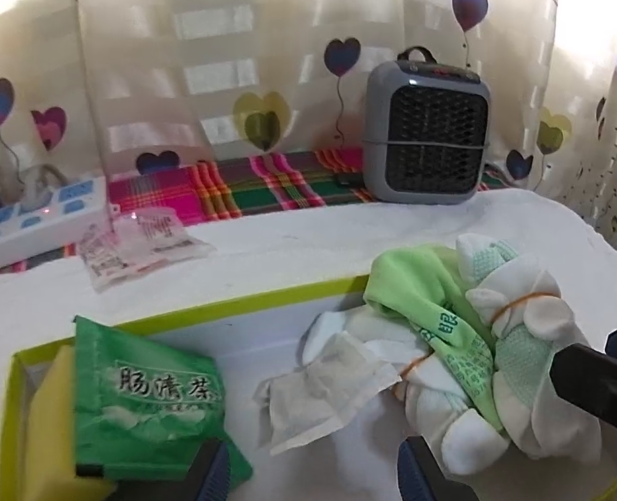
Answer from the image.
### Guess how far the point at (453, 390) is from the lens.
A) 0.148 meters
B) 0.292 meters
A

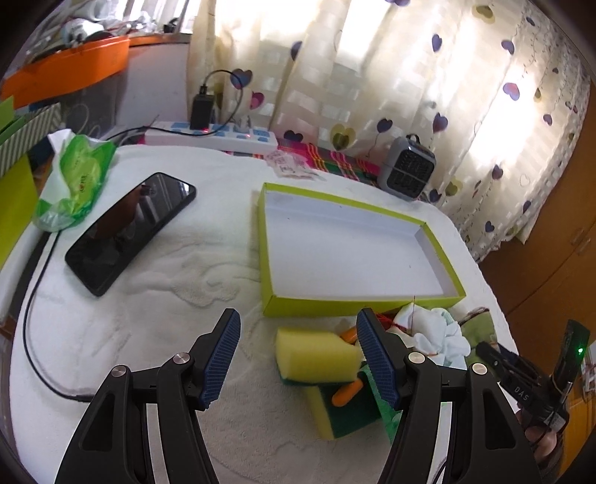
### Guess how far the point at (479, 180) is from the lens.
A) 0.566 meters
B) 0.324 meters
A

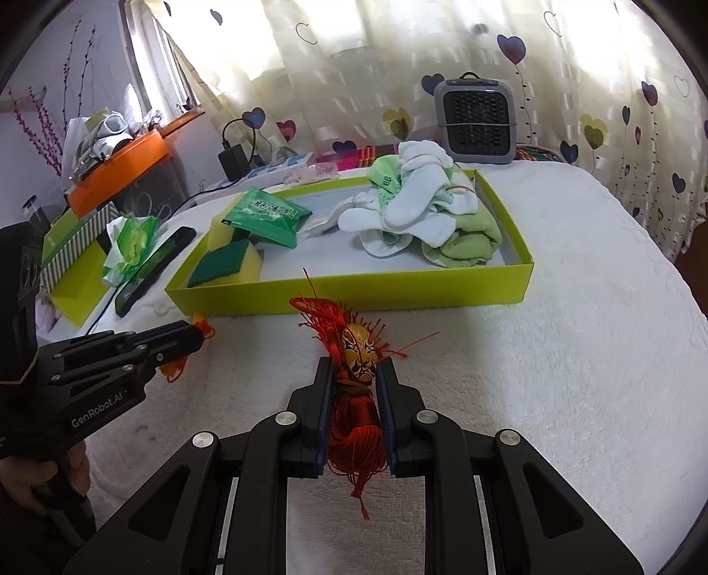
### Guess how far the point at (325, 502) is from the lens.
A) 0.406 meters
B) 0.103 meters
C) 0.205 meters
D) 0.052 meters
B

